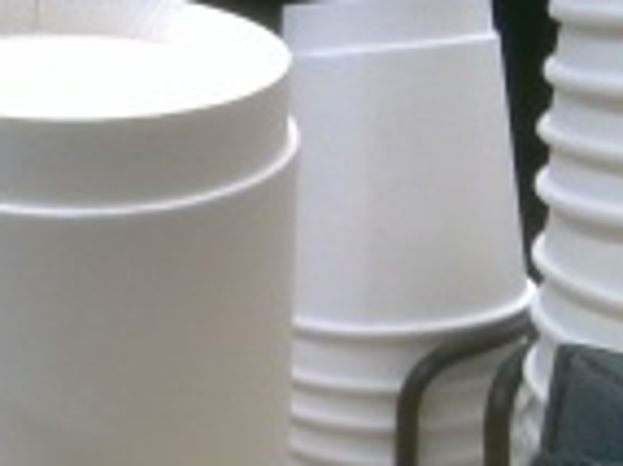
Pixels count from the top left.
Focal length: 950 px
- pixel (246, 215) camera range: 11.2 centimeters.
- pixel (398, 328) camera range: 27.4 centimeters.
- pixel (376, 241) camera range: 27.6 centimeters.
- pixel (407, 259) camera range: 27.6 centimeters.
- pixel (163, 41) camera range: 13.7 centimeters.
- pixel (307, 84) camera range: 27.3 centimeters.
